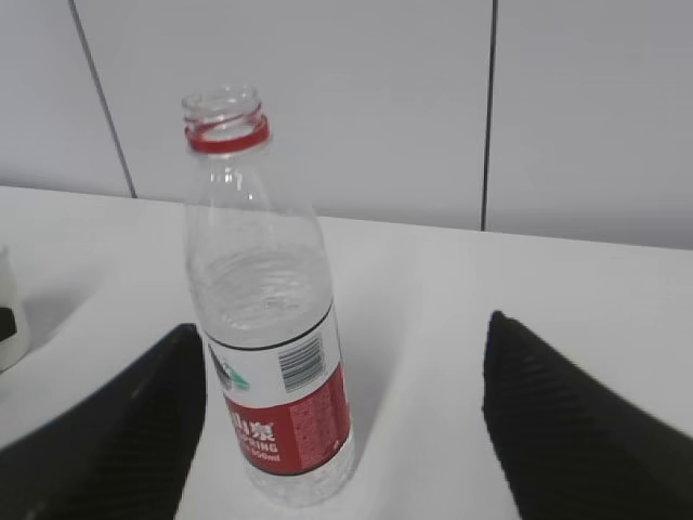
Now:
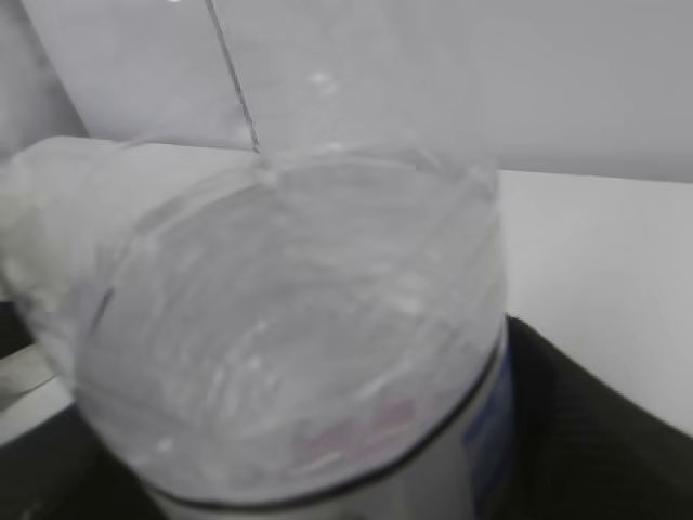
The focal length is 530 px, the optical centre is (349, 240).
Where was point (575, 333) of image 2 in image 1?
[356, 306]
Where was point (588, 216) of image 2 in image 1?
[366, 245]
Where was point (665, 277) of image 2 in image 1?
[400, 276]
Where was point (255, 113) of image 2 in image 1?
[134, 167]
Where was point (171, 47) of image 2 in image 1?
[59, 112]
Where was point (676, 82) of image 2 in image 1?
[408, 172]
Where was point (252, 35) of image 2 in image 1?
[138, 113]
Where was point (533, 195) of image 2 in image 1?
[337, 233]
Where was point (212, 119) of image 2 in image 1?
[92, 169]
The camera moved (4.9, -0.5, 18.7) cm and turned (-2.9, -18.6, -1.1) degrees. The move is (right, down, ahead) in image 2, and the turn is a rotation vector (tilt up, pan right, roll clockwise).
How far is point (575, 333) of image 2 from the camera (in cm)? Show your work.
Match in image 1: (356, 306)
Lens distortion: small
With the camera's turn undone = (356, 306) rotated by (2.9, 18.6, 1.1) degrees = (534, 284)
Shift in y = 284 − 333 = -49 px
Pixels from centre = 284 − 240 = 44 px
Depth = (focal length × move down − pixels from centre × move ahead) ÷ shift = (530 × (-0.5) − 44 × 18.7) ÷ (-49) = (-265 − 822.8) ÷ (-49) = -1087.8 ÷ (-49) = 22.2 cm
